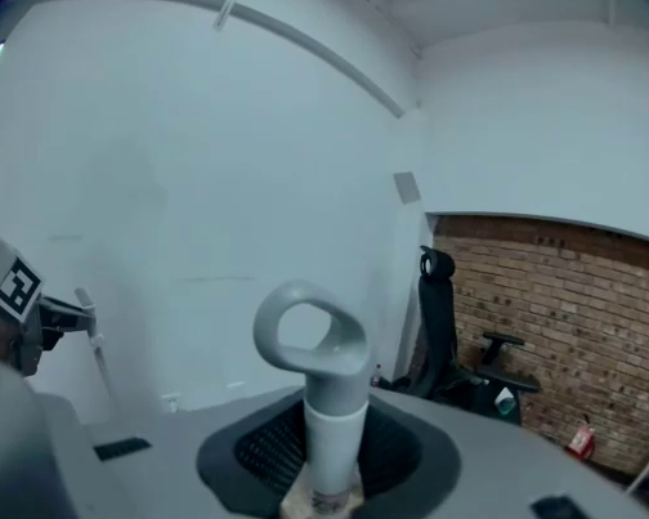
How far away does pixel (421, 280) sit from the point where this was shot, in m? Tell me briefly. Measured from the camera, pixel (421, 280) is 0.812 m away.
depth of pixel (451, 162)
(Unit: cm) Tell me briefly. The z-distance from the camera to pixel (451, 162) is 110.4 cm.
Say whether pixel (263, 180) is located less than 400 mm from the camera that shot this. No.
